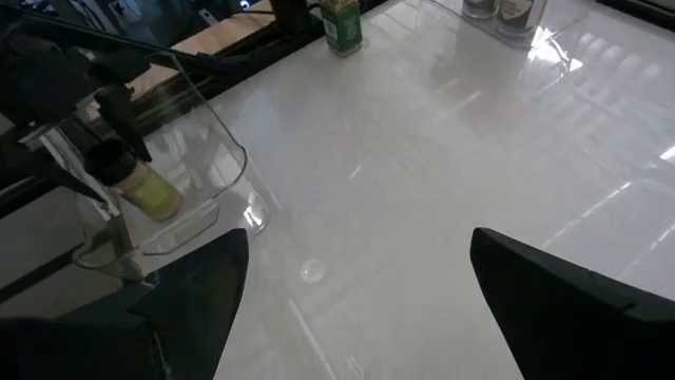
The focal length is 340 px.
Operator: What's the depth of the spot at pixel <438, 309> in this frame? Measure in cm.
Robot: Around 32.0 cm.
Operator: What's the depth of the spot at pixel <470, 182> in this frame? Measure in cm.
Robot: Maybe 38.3 cm.
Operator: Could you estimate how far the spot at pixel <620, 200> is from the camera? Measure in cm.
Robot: Looks like 34.5 cm.
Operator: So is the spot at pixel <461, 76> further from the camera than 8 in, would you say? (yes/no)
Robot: Yes.
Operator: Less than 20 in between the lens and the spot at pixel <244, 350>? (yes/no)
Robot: Yes.
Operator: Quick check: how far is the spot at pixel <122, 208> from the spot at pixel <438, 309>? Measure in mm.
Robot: The distance is about 404 mm.
